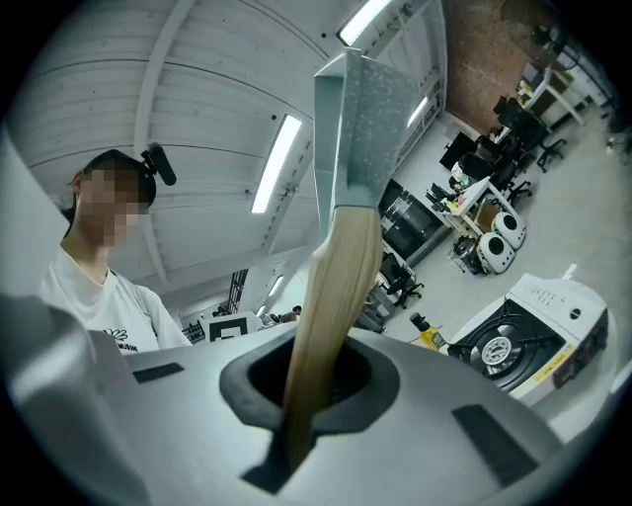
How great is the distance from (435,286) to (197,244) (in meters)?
3.857

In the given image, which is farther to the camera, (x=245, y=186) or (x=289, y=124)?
(x=245, y=186)

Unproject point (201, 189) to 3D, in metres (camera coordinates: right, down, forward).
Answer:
(-1.318, -0.710, 1.401)

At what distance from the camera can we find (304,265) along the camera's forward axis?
13.883 feet

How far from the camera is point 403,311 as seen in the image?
2.396 meters

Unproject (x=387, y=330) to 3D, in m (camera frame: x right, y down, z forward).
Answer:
(1.232, 1.384, 2.290)

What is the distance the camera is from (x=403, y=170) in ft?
13.327

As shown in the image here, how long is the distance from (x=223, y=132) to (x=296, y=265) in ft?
12.056

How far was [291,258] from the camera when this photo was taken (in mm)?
4477

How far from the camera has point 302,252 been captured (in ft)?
13.715

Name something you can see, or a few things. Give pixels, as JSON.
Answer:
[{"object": "pan", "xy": [360, 129]}, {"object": "handle", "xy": [331, 295]}, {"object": "stove", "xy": [533, 336]}]

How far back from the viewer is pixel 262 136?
1.410 meters

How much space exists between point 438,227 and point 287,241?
454.7 cm

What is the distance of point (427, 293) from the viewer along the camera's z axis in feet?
7.205

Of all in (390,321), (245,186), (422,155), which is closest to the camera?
(245,186)

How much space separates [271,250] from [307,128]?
7.563 feet

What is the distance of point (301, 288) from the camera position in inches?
175.73

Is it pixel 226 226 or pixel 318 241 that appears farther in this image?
pixel 318 241
